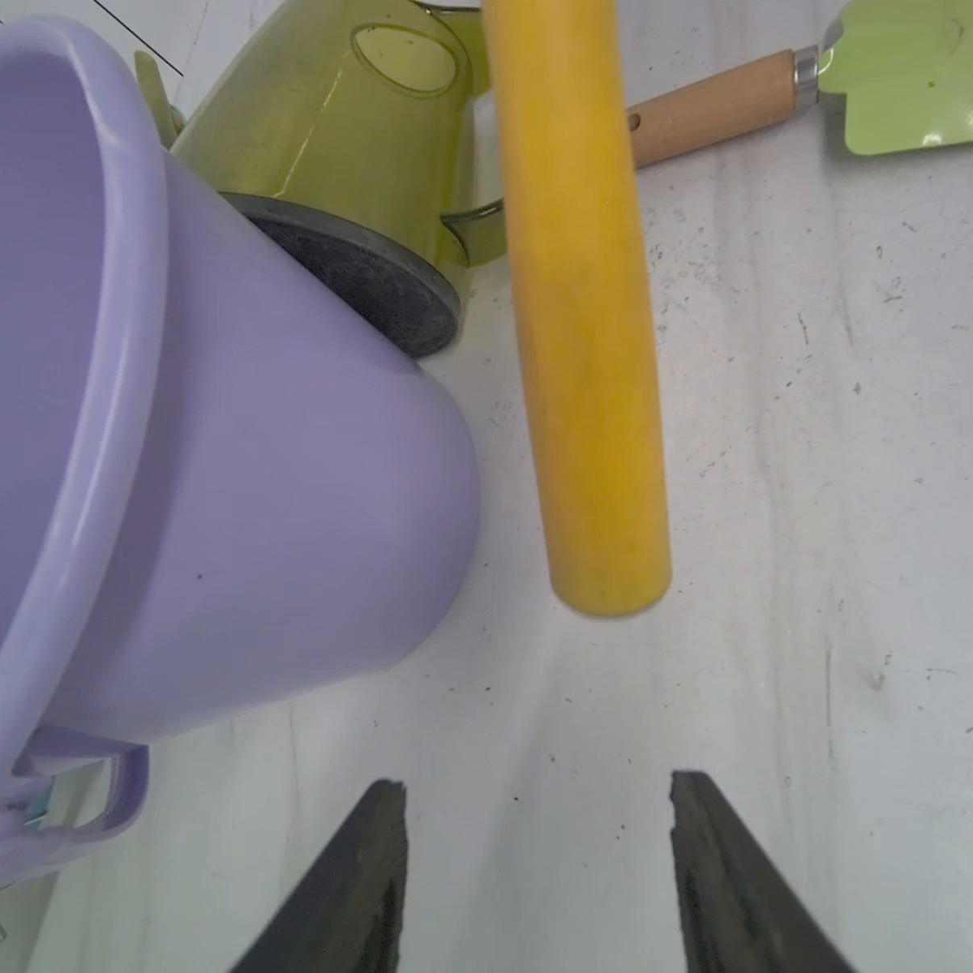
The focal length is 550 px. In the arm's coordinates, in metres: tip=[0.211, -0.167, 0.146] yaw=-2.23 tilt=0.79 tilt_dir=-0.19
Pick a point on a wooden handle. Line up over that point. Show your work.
Wooden handle: at (743, 99)
Where the gripper would land: (658, 697)
Offset right in the picture ≈ 0.051 m
Offset up in the picture ≈ 0.214 m
Picture right, in the arm's axes = (cos(yaw), sin(yaw)) = (cos(-2.23), sin(-2.23)) = (-0.612, -0.790)
Picture up, in the arm's axes = (-sin(yaw), cos(yaw)) = (0.790, -0.612)
Move = offset right × picture right + offset up × picture up = 0.051 × (-0.612, -0.790) + 0.214 × (0.790, -0.612) = (0.138, -0.171) m
Target = tip + move = (0.211, -0.167) + (0.138, -0.171) = (0.349, -0.338) m
Distance to move = √(0.138² + (-0.171)²) = 0.220 m
Lined up before the move (within 0.02 m)? 0.220 ≥ 0.02, so no
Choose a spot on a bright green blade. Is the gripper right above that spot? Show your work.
Bright green blade: at (948, 72)
Where the gripper would land: (658, 697)
Offset right in the picture ≈ 0.118 m
Offset up in the picture ≈ 0.205 m
Picture right, in the arm's axes = (cos(yaw), sin(yaw)) = (cos(-2.23), sin(-2.23)) = (-0.612, -0.790)
Picture up, in the arm's axes = (-sin(yaw), cos(yaw)) = (0.790, -0.612)
Move = offset right × picture right + offset up × picture up = 0.118 × (-0.612, -0.790) + 0.205 × (0.790, -0.612) = (0.090, -0.219) m
Target = tip + move = (0.211, -0.167) + (0.090, -0.219) = (0.301, -0.386) m
Distance to move = √(0.090² + (-0.219)²) = 0.237 m
Lined up (within 0.02 m)? 0.237 ≥ 0.02, so no
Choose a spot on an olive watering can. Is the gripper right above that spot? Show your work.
Olive watering can: at (332, 130)
Where the gripper would land: (658, 697)
Offset right in the picture ≈ -0.093 m
Offset up in the picture ≈ 0.200 m
Picture right, in the arm's axes = (cos(yaw), sin(yaw)) = (cos(-2.23), sin(-2.23)) = (-0.612, -0.790)
Picture up, in the arm's axes = (-sin(yaw), cos(yaw)) = (0.790, -0.612)
Move = offset right × picture right + offset up × picture up = -0.093 × (-0.612, -0.790) + 0.200 × (0.790, -0.612) = (0.215, -0.049) m
Target = tip + move = (0.211, -0.167) + (0.215, -0.049) = (0.426, -0.216) m
Distance to move = √(0.215² + (-0.049)²) = 0.221 m
Lined up (within 0.02 m)? 0.221 ≥ 0.02, so no
